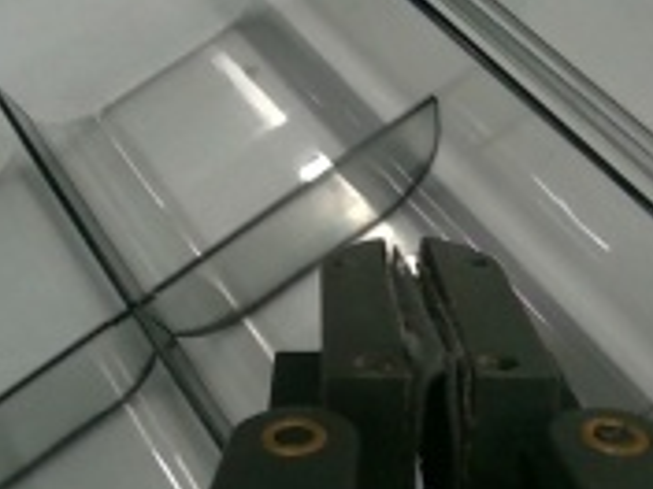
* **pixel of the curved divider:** [109, 376]
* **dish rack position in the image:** Dish rack not visible
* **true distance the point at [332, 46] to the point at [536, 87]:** 0.043 m
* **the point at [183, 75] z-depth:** 0.174 m
